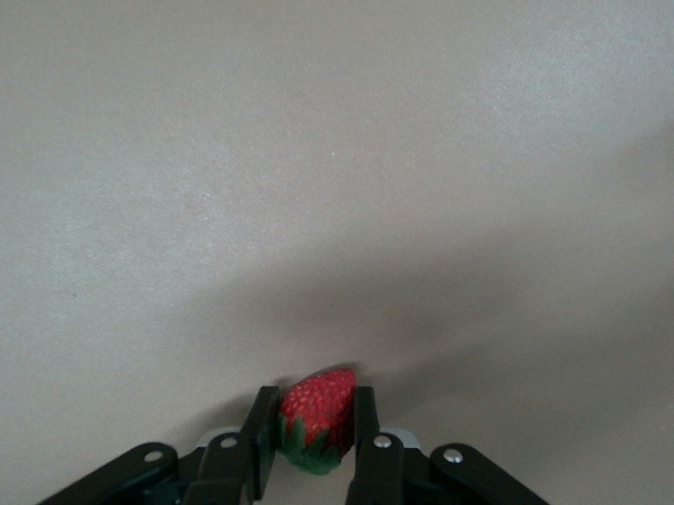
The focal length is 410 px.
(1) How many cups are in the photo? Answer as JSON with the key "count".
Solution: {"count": 0}
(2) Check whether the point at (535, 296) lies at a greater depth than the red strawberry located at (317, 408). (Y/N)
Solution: Y.
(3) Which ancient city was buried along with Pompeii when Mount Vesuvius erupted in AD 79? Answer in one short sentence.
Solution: Herculaneum was also buried by the eruption.
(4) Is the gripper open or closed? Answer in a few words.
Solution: Partly closed, around an object
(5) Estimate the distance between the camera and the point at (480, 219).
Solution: The range from the camera to the point at (480, 219) is 17.6 cm.
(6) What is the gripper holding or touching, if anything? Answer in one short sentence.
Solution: The gripper is holding a red strawberry with green leaves.
